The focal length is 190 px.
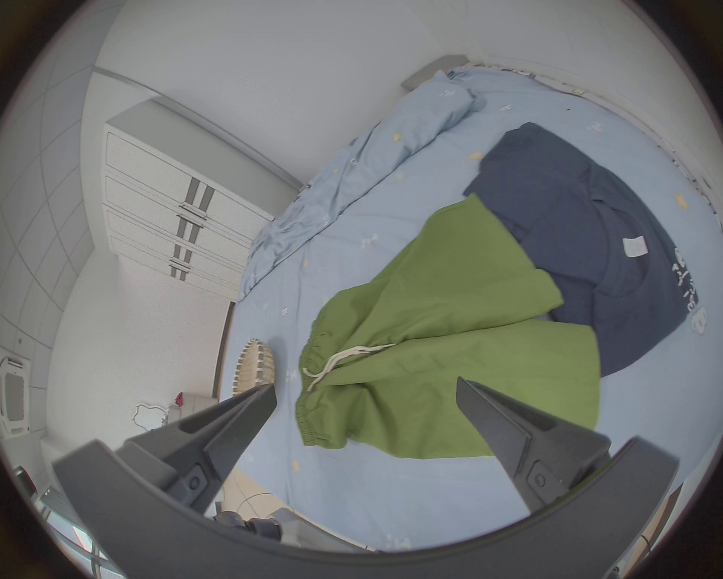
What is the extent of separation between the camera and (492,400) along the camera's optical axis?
6.1 cm

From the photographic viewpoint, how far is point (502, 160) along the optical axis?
289 mm

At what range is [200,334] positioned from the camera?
97.19 inches

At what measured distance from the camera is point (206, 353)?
8.273 ft

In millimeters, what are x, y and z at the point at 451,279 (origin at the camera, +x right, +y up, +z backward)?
(147, 17, -296)

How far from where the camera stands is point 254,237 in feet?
4.68

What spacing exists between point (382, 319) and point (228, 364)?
1.12 metres

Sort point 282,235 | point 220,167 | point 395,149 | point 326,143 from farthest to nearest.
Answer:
point 326,143 > point 220,167 > point 282,235 > point 395,149

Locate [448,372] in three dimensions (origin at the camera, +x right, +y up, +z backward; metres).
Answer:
(0.121, -0.113, -0.242)

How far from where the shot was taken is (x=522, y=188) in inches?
9.98

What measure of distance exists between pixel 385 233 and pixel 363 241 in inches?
2.77

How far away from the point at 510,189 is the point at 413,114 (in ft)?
1.44

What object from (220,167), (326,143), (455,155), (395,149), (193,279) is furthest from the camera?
(193,279)

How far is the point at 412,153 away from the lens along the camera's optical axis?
510mm

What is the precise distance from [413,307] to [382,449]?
0.23 meters

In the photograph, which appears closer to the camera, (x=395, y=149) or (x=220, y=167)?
(x=395, y=149)

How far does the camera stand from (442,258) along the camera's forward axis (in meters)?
0.32

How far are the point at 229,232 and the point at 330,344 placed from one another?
4.825 ft

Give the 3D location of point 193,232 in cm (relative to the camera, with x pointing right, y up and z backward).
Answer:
(-136.6, 46.8, -125.9)

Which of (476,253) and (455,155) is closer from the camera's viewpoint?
(476,253)

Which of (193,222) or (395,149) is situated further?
(193,222)

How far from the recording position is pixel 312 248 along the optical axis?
0.70 metres

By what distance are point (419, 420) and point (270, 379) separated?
45.0 centimetres
